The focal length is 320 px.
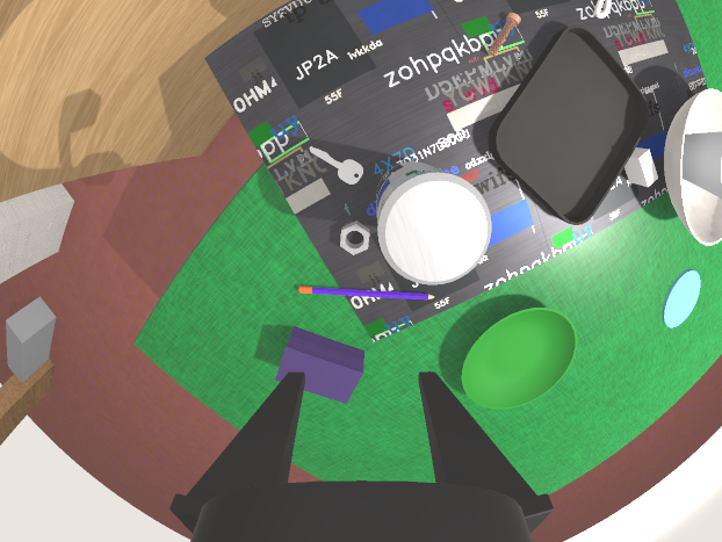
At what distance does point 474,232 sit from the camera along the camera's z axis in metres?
0.170

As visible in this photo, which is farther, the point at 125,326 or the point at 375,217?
the point at 125,326

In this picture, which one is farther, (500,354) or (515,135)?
(500,354)

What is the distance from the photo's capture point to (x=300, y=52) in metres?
0.235

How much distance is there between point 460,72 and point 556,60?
104 millimetres

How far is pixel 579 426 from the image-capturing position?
0.408 metres

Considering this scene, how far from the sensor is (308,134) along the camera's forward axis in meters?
0.265

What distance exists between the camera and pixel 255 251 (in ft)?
1.021

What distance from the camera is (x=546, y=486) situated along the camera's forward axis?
19.15 inches

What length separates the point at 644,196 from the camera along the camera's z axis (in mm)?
264

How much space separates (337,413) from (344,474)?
158mm

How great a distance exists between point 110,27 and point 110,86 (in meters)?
0.125

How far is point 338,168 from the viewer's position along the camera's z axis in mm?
274

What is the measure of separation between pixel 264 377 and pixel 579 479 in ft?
8.761

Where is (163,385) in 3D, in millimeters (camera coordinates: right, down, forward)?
(-1036, 601, 1379)

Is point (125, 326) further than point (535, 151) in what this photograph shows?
Yes

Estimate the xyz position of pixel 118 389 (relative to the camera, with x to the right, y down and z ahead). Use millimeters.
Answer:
(-1449, 708, 1440)
